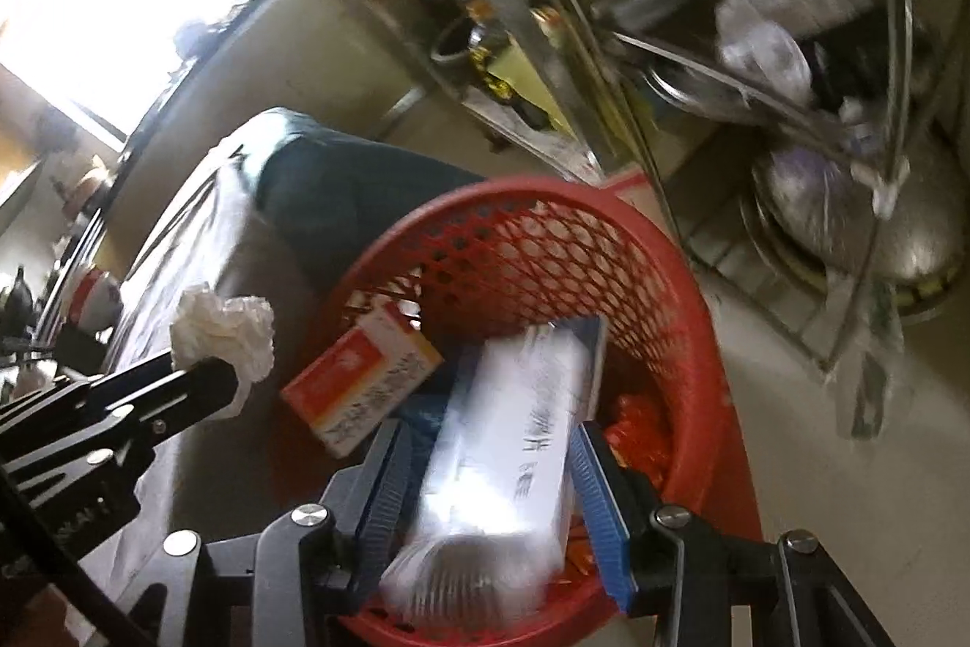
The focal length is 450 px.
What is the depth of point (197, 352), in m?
0.145
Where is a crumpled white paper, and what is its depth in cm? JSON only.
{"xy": [226, 327], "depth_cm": 15.2}
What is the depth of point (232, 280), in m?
0.254
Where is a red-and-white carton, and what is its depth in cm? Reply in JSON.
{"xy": [361, 382], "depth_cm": 23.1}
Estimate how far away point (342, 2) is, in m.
1.228
